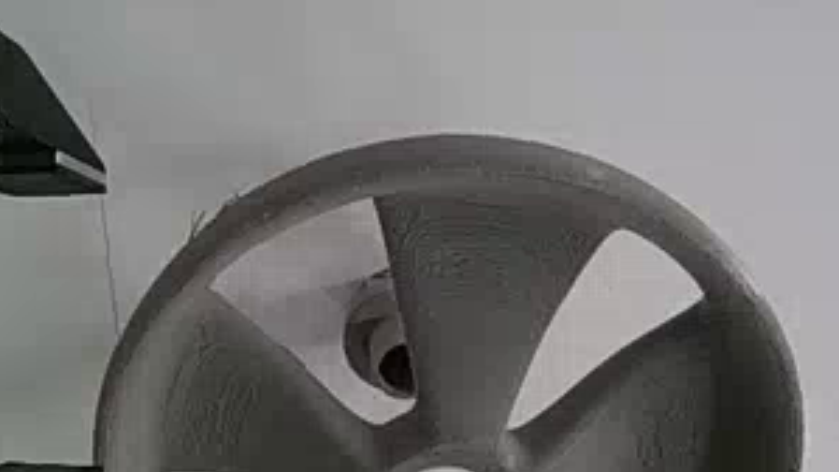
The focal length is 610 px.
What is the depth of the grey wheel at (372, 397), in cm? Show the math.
Physical span ≈ 26.2 cm
Opposite edges: (102, 397), (798, 397)
Span in pixels = 798 − 102 = 696 px
Depth = focal length × physical span ÷ span in pixels = 610 × 26.2 ÷ 696 = 23.0 cm
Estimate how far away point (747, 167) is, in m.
0.42
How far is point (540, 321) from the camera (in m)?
0.23
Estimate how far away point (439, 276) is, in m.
0.22
